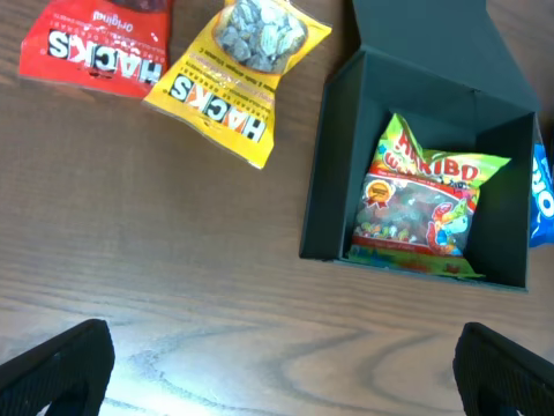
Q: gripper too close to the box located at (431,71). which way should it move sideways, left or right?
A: Left.
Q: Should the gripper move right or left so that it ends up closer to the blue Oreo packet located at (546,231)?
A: Right.
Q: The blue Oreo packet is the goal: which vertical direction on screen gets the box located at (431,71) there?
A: Down.
